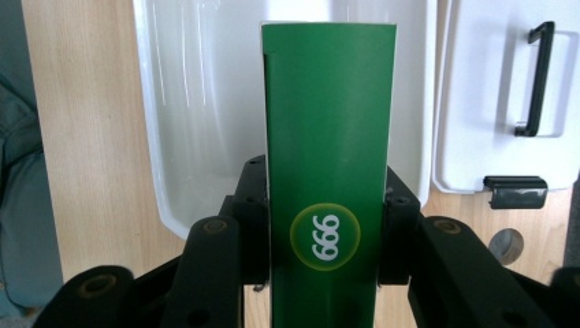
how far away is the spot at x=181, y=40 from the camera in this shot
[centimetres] Approx. 28 cm
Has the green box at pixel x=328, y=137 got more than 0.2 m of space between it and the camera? No
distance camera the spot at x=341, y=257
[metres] Approx. 0.08 m
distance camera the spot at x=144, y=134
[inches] Approx. 12 in
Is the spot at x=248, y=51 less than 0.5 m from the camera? Yes
